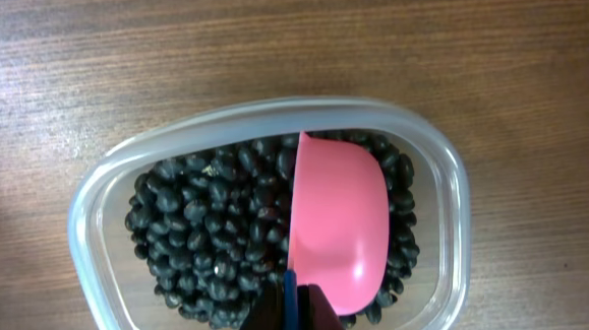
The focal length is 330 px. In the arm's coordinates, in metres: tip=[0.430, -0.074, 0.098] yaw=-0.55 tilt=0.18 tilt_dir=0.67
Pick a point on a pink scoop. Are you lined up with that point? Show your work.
Pink scoop: at (341, 213)
Spot straight below the gripper: (289, 259)
Offset right in the picture ≈ 0.018 m
Offset up in the picture ≈ 0.016 m
Picture right, in the arm's axes = (cos(yaw), sin(yaw)) = (cos(-0.55), sin(-0.55)) = (0.853, -0.523)
Picture up, in the arm's axes = (-sin(yaw), cos(yaw)) = (0.523, 0.853)
Move = offset right · picture right + offset up · picture up = 0.018 · (0.853, -0.523) + 0.016 · (0.523, 0.853) = (0.024, 0.004) m
New position = tip + move = (0.430, -0.074) + (0.024, 0.004) = (0.454, -0.070) m
Length of the move = √(0.024² + 0.004²) = 0.024 m
Lined up (within 0.02 m)? 0.024 ≥ 0.02, so no
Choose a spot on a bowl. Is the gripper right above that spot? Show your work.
Bowl: at (149, 323)
Spot straight below the gripper: (289, 259)
Offset right in the picture ≈ -0.092 m
Offset up in the picture ≈ -0.095 m
Picture right, in the arm's axes = (cos(yaw), sin(yaw)) = (cos(-0.55), sin(-0.55)) = (0.853, -0.523)
Picture up, in the arm's axes = (-sin(yaw), cos(yaw)) = (0.523, 0.853)
Move = offset right · picture right + offset up · picture up = -0.092 · (0.853, -0.523) + (-0.095) · (0.523, 0.853) = (-0.128, -0.033) m
New position = tip + move = (0.430, -0.074) + (-0.128, -0.033) = (0.302, -0.107) m
Length of the move = √((-0.128)² + (-0.033)²) = 0.132 m
Lined up (within 0.02 m)? 0.132 ≥ 0.02, so no
